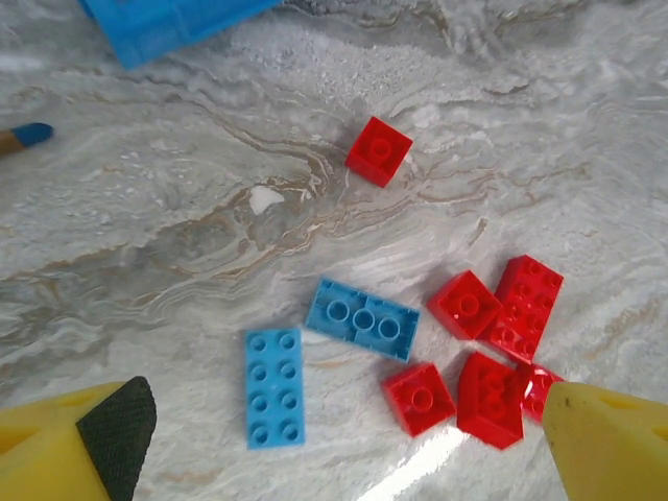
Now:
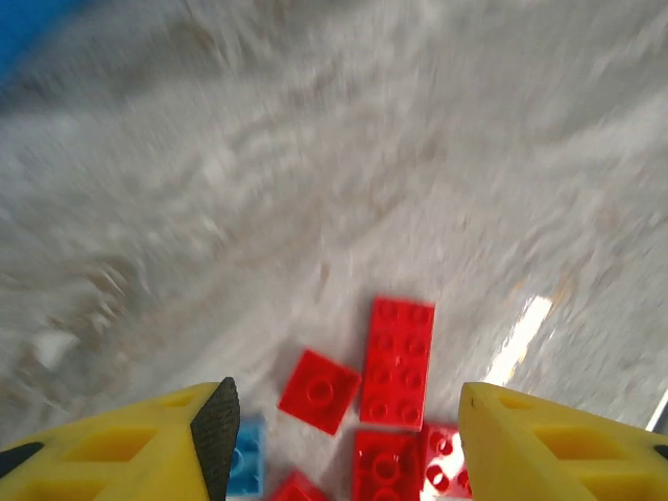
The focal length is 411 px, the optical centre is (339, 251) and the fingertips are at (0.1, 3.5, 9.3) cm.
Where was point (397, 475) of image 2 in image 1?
[503, 389]
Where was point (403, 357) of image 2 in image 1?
[533, 306]
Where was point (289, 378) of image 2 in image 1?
[438, 289]
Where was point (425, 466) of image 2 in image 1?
[525, 389]
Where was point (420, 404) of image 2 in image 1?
[535, 345]
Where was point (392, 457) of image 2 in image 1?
[500, 378]
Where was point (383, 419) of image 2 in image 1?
[507, 344]
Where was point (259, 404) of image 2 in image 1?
[405, 303]
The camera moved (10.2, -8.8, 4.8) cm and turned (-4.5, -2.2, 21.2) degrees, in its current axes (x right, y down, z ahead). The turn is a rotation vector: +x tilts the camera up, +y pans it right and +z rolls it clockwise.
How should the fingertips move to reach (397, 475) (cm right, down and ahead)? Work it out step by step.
Same point in image 1: (503, 389)
Lens distortion: small
Without the rotation = (503, 389) rotated by (4.5, 2.2, -21.2) degrees = (552, 286)
Shift in y = 286 - 475 = -189 px
Pixels from centre = 286 - 251 = 35 px
Depth = (focal length * move down - pixels from centre * move ahead) / shift = (411 * (-8.8) - 35 * 4.8) / (-189) = (-3616.8 - 168) / (-189) = -3784.8 / (-189) = 20.0 cm
Right of the camera: about 2.9 cm
Down from the camera: about 11.0 cm
From the fingertips = (right, down, depth) - fingertips = (2.9, 11.0, 20.0) - (0.1, 3.5, 9.3) = (2.8, 7.5, 10.7) cm
Between the fingers? no
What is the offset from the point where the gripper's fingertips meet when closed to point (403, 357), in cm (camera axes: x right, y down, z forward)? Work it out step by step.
Same point in image 1: (533, 306)
Lens distortion: small
Without the rotation = (533, 306) rotated by (4.5, 2.2, -21.2) degrees = (553, 197)
Shift in y = 197 - 357 = -160 px
Pixels from centre = 197 - 251 = -54 px
Depth = (focal length * move down - pixels from centre * move ahead) / shift = (411 * (-8.8) - (-54) * 4.8) / (-160) = (-3616.8 - (-259.2)) / (-160) = -3357.6 / (-160) = 21.0 cm
Right of the camera = (x - centre x) * depth / focal length = (403 - 339) * 21.0 / 411 = 3.3 cm
Down from the camera = (y - centre y) * depth / focal length = (357 - 251) * 21.0 / 411 = 5.4 cm
From the fingertips = (right, down, depth) - fingertips = (3.3, 5.4, 21.0) - (0.1, 3.5, 9.3) = (3.2, 1.9, 11.7) cm
Between the fingers? no
